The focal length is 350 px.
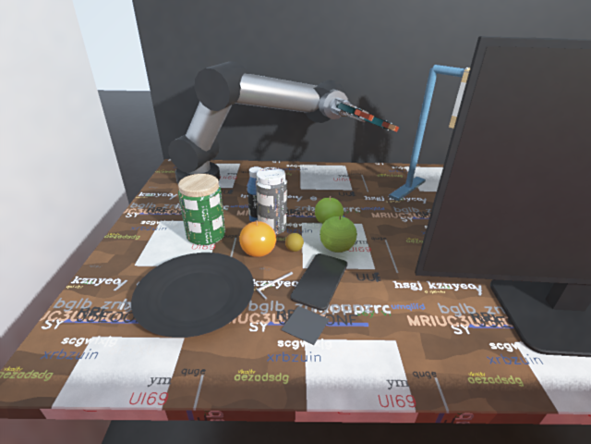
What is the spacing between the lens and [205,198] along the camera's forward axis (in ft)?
2.308

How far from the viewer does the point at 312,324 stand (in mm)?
589

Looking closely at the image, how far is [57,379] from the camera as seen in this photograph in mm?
499

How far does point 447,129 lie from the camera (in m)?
1.118

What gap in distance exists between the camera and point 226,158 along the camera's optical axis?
3.842 ft

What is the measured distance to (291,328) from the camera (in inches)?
22.83

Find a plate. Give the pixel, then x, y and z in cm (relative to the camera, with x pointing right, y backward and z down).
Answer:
[192, 294], at (-18.7, -63.8, 13.2)

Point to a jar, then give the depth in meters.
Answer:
(201, 209), 0.711 meters

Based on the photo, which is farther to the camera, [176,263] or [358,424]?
[358,424]

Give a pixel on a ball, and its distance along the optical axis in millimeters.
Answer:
(294, 242), 730 millimeters

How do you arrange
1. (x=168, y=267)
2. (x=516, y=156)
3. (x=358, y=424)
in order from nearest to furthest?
1. (x=516, y=156)
2. (x=168, y=267)
3. (x=358, y=424)

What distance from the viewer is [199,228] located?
0.736 m

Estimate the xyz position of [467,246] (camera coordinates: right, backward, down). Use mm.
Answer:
(266, -541, 38)

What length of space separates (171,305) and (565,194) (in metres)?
0.632

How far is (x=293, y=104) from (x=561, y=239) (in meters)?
0.654

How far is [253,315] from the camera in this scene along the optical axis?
1.982 feet

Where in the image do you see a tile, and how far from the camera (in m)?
(306,325), 0.587 m

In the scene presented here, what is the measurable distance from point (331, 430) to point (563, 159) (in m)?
1.051

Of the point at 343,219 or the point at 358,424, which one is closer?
the point at 343,219

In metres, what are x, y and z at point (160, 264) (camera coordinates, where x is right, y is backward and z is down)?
(-0.275, -0.713, 0.085)

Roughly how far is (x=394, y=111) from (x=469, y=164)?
0.677 m
